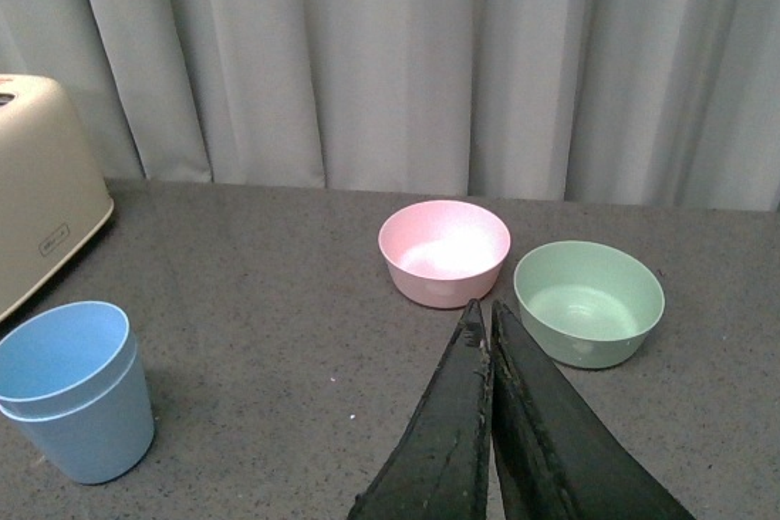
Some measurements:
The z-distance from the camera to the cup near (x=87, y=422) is 0.321 meters.
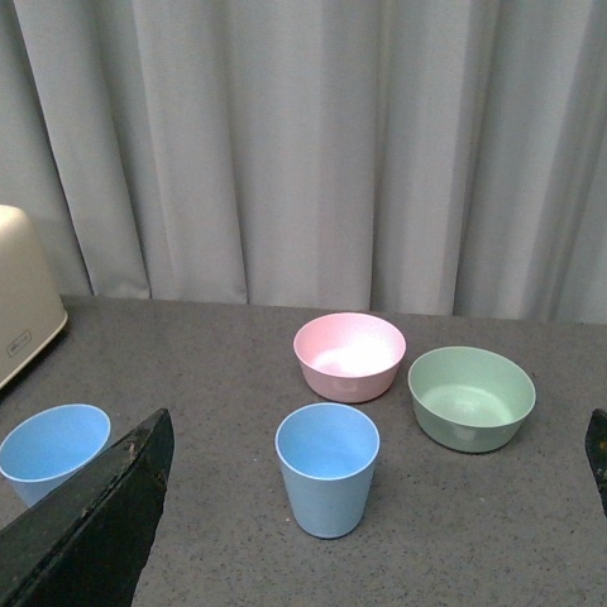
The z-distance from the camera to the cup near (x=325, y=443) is 0.413 meters.
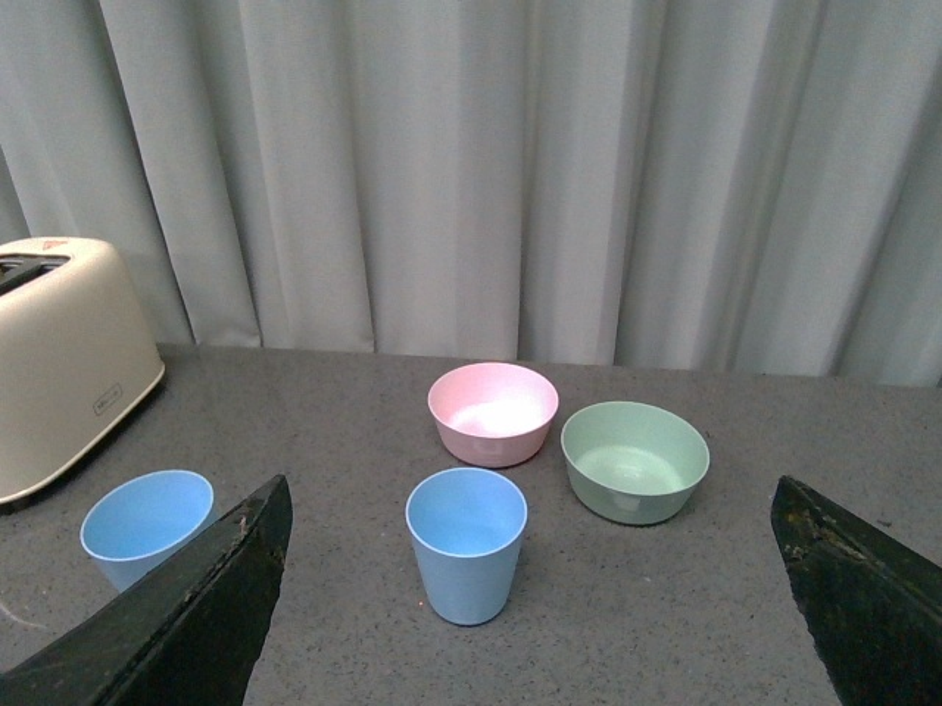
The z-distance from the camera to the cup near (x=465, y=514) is 0.413 meters.
